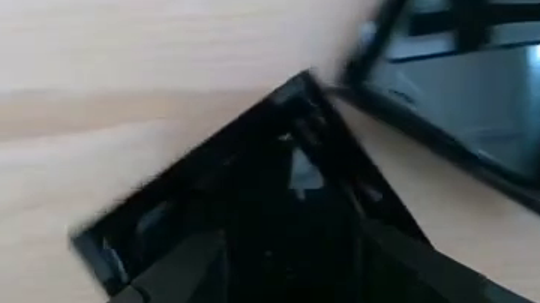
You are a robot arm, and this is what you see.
### Operator question: how far should I jog the arm left/right and up/down to center on the glossy black wavy-rimmed mini plate at (519, 35), in cm? Round it.
Move the gripper 6cm to the right and 4cm up.

### With 4cm more along my pointing direction, would I still be short of the glossy black wavy-rimmed mini plate at (519, 35)? Yes or no?
No

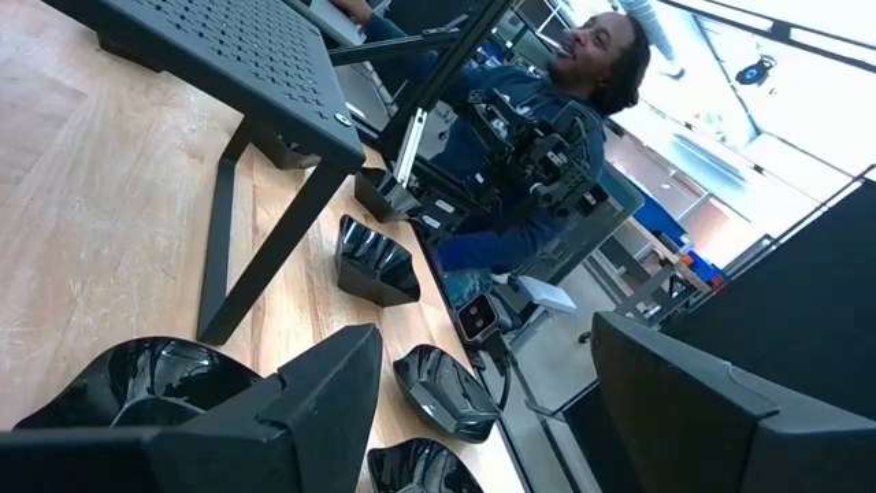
### Operator question: how far should I jog the arm left/right and up/down to center on the glossy black wavy-rimmed mini plate at (452, 401), in cm? Round it.
Move the gripper 0cm to the left and 18cm down.

### With 9cm more along my pointing direction, would I still be short of the glossy black wavy-rimmed mini plate at (452, 401)? Yes or no?
Yes

